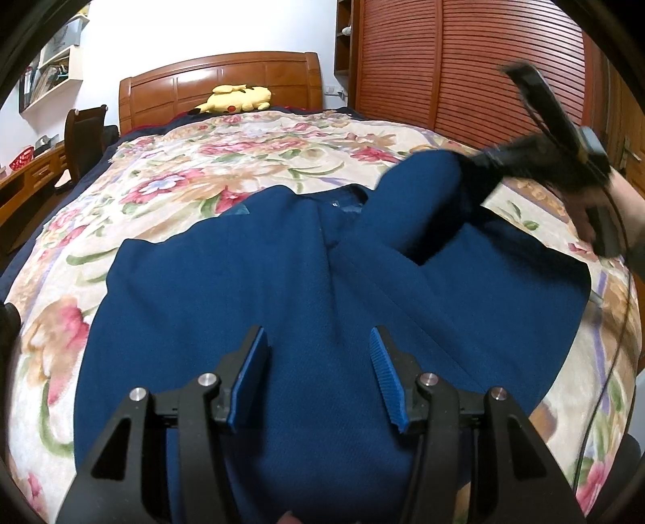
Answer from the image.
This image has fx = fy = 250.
est. distance point (301, 438) to point (273, 70) (inches) ... 76.6
est. distance point (248, 383) to point (115, 208) (inches) ... 20.6
est. distance point (342, 370) to point (198, 216) (inches) ... 12.2
measured depth of point (248, 383) (inches) ... 3.2
point (342, 370) camera distance (inches) ... 4.9
farther item, point (115, 208) vs point (273, 70) ... point (273, 70)
farther one between point (301, 438) and point (160, 446) ... point (301, 438)
distance from camera to point (198, 216) (inches) ... 13.0
